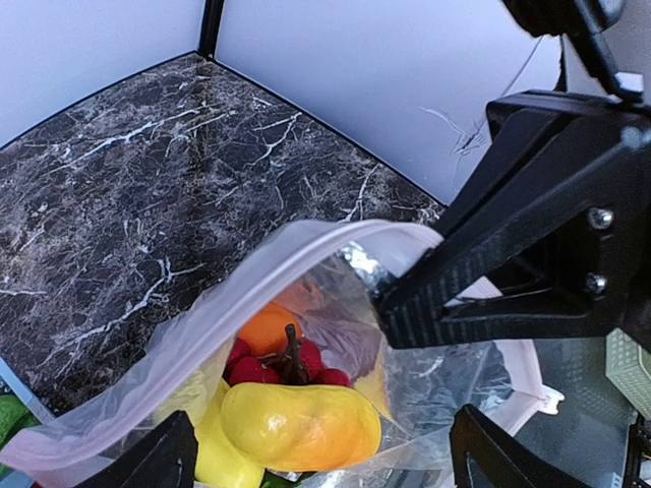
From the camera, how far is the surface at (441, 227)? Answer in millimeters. It's about 85 millimeters away.
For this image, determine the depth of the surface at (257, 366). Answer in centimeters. Looks like 24.5 centimeters.
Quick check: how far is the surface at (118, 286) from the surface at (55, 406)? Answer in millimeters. My estimate is 151 millimeters.
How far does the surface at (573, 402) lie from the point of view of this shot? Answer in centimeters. 43.4 centimeters.
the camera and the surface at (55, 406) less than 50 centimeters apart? Yep.
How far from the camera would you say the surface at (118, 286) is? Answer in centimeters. Looks like 34.4 centimeters.
